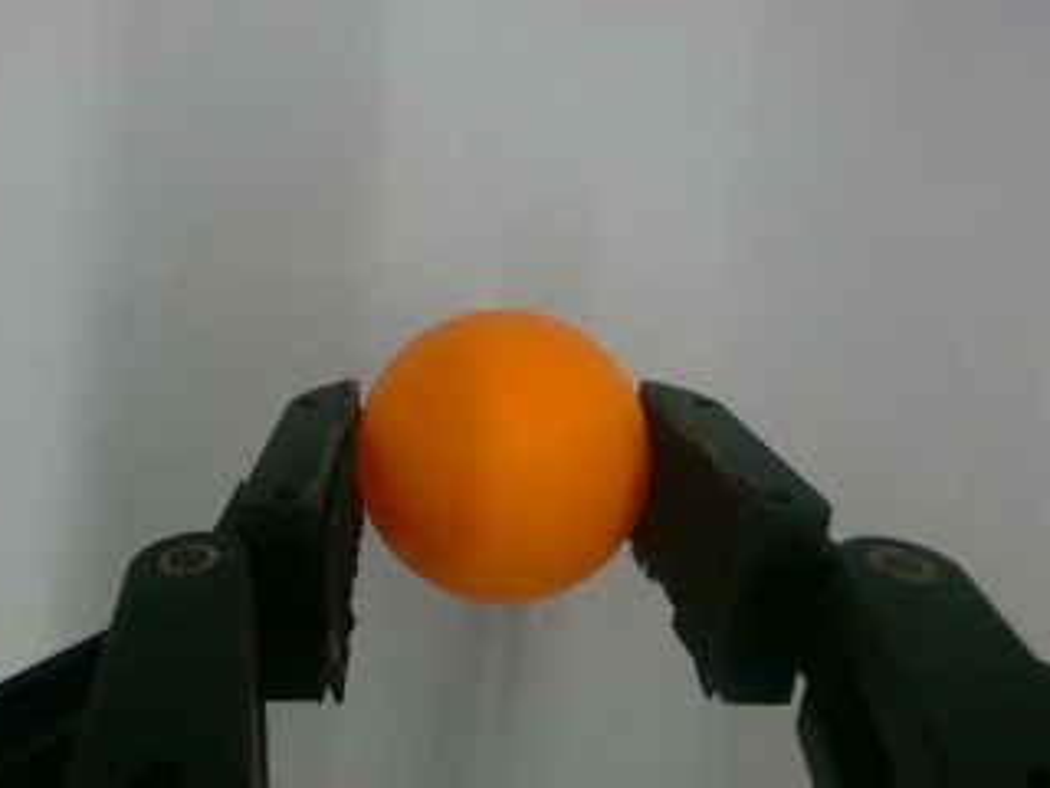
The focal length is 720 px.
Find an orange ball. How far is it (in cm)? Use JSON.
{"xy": [500, 467], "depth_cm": 7.7}
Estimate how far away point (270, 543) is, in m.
0.07
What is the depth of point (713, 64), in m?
0.15
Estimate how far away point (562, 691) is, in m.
0.15
